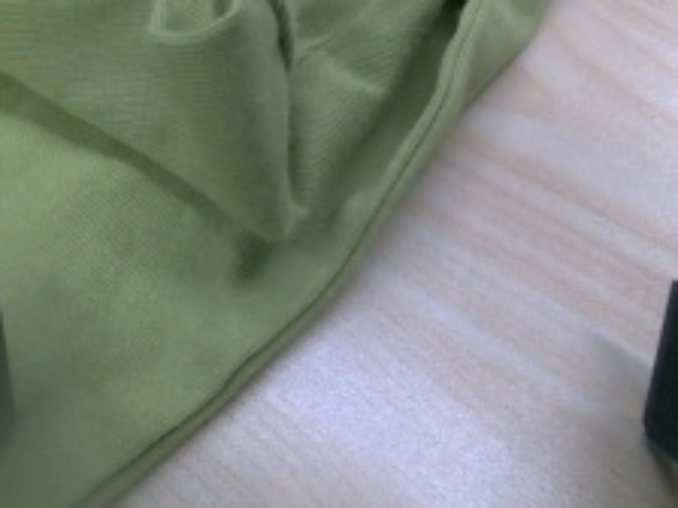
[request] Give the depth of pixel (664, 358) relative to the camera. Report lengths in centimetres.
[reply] ~8.7 centimeters
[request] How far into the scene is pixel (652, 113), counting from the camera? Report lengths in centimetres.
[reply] ~13.2 centimeters
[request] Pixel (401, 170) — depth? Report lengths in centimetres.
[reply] ~11.5 centimeters
